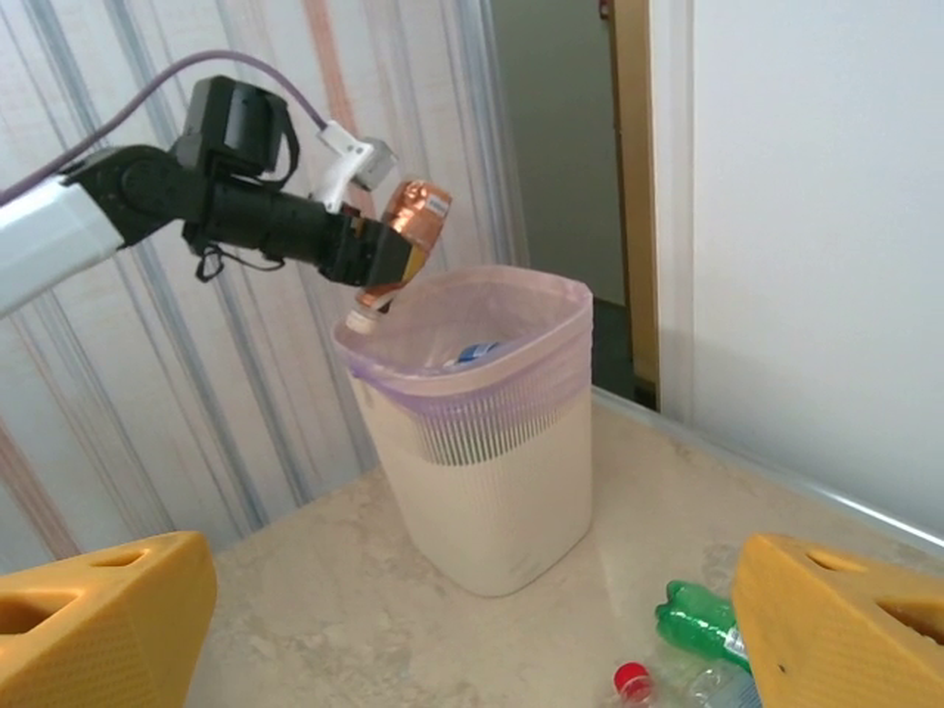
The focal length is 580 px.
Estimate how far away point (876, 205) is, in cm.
60.8
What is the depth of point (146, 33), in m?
0.646
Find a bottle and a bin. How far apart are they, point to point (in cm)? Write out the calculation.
Bottle: pixel (409, 224), depth ≈ 55.2 cm
Bin: pixel (502, 487), depth ≈ 59.2 cm
Difference across the image ≈ 27.4 cm
Depth difference = 59.2 − 55.2 = 4.0 cm
Total distance = √(difference across the image² + depth difference²) = √(27.4² + 4.0²) = 27.7 cm
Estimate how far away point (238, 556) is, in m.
0.781
